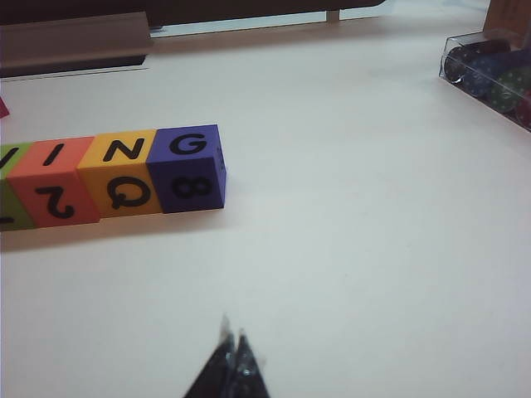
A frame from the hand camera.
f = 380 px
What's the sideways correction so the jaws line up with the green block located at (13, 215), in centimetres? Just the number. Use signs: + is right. -20.3
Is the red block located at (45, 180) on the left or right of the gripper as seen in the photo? left
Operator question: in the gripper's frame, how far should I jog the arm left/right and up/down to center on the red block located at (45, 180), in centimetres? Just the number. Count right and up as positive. -16.7, -5.8
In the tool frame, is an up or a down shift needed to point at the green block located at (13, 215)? down
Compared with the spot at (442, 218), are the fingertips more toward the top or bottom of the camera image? bottom
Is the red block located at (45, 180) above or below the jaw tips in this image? above
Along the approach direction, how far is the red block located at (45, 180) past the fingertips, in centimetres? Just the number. 18.8
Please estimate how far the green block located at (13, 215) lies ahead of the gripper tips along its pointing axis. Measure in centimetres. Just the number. 18.8
